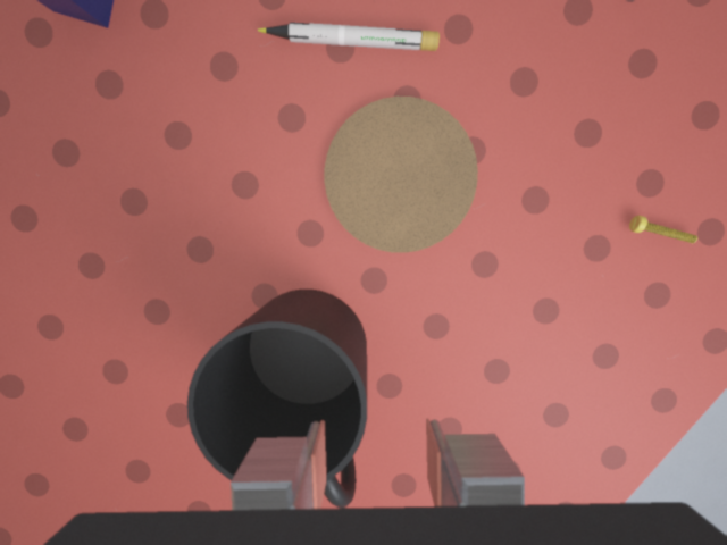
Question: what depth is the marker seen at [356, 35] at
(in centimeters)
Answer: 25.5 cm

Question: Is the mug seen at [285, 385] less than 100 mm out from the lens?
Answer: no

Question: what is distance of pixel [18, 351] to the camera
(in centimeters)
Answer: 29.2 cm

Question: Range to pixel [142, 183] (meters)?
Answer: 0.277 m

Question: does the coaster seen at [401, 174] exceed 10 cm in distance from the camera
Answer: yes

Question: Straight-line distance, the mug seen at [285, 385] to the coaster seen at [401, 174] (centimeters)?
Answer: 16.9 cm

